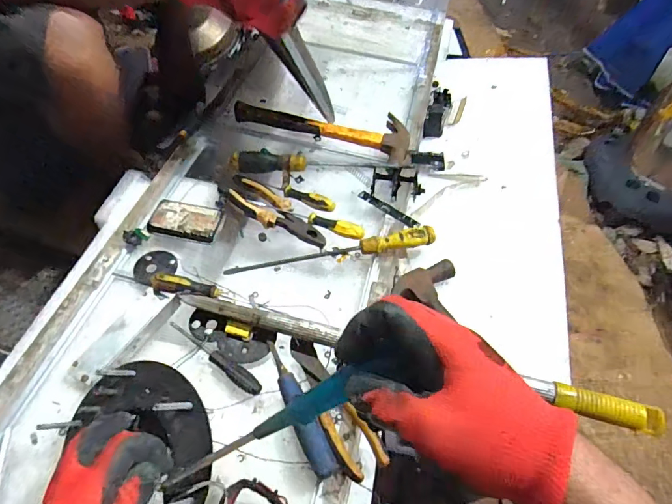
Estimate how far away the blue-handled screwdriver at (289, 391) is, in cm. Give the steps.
Edge pixels: (269, 341), (328, 478)
Real size across the view ≈ 16.2 cm
Apparent size = √((328 - 269)² + (478 - 341)²) = 149 px
Focal length ≈ 430 px
Distance = focal length × real size / apparent size = 430 × 16.2 / 149 = 46.8 cm
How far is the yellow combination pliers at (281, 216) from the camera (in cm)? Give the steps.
Edge pixels: (236, 176), (325, 245)
Real size across the view ≈ 16.8 cm
Apparent size = √((325 - 236)² + (245 - 176)²) = 113 px
Distance = focal length × real size / apparent size = 430 × 16.8 / 113 = 63.9 cm
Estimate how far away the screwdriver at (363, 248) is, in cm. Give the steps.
Edge pixels: (224, 270), (435, 233)
Real size across the view ≈ 29.6 cm
Apparent size = √((435 - 224)² + (270 - 233)²) = 214 px
Distance = focal length × real size / apparent size = 430 × 29.6 / 214 = 59.5 cm
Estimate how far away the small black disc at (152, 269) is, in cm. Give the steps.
Edge pixels: (133, 278), (177, 258)
Real size across the view ≈ 6.5 cm
Apparent size = √((177 - 133)² + (278 - 258)²) = 48 px
Distance = focal length × real size / apparent size = 430 × 6.5 / 48 = 58.2 cm
